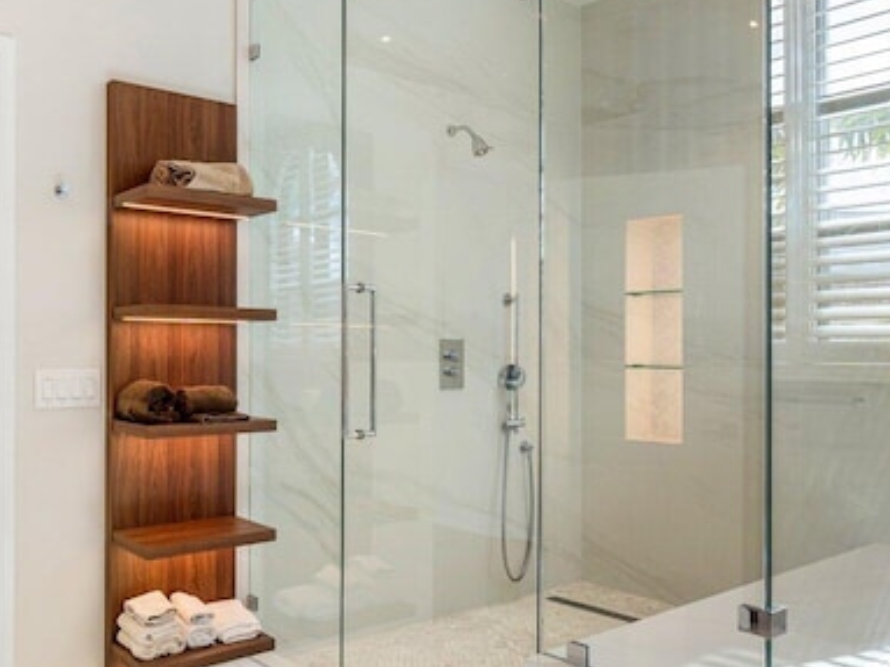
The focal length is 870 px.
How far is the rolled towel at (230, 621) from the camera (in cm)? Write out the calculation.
Opposite edges: (226, 599), (240, 641)
True size: about 15.5 cm
Size in pixels = sqrt((240 - 226)^2 + (641 - 599)^2) = 44 px
Distance = focal length * true size / size in pixels = 870 * 15.5 / 44 = 306.5 cm
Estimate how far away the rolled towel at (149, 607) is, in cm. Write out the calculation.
Opposite edges: (123, 613), (170, 600)
True size: about 16.0 cm
Size in pixels = sqrt((170 - 123)^2 + (613 - 600)^2) = 49 px
Distance = focal length * true size / size in pixels = 870 * 16.0 / 49 = 284.1 cm
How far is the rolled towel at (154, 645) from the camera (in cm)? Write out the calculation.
Opposite edges: (116, 641), (185, 646)
True size: about 22.5 cm
Size in pixels = sqrt((185 - 116)^2 + (646 - 641)^2) = 69 px
Distance = focal length * true size / size in pixels = 870 * 22.5 / 69 = 283.7 cm
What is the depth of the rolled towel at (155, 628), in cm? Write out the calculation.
Opposite edges: (116, 623), (184, 631)
True size: about 22.3 cm
Size in pixels = sqrt((184 - 116)^2 + (631 - 623)^2) = 68 px
Distance = focal length * true size / size in pixels = 870 * 22.3 / 68 = 285.3 cm
